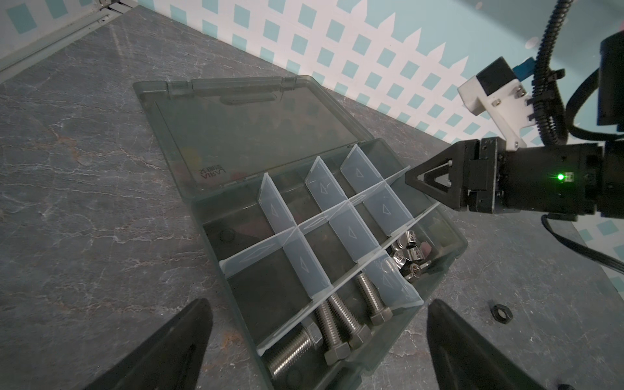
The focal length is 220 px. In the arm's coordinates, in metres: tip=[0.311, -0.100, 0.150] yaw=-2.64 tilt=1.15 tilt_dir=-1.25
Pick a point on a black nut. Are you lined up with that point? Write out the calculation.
Black nut: at (501, 312)
Spot straight below the gripper: (270, 335)
Offset right in the image ~ 0.341 m
Offset up in the image ~ 0.037 m
Image right, in the arm's axes = (cos(yaw), sin(yaw)) = (cos(-2.64), sin(-2.64)) = (-0.877, -0.481)
Image up, in the arm's axes = (-sin(yaw), cos(yaw)) = (0.481, -0.877)
Move = offset right * image right + offset up * image up = 0.341 * (-0.877, -0.481) + 0.037 * (0.481, -0.877) = (-0.281, -0.196) m
Goal = tip + move = (0.311, -0.100) + (-0.281, -0.196) = (0.030, -0.296) m
Distance to move = sqrt((-0.281)**2 + (-0.196)**2) = 0.343 m
Lined up (within 0.02 m)? 0.343 >= 0.02, so no
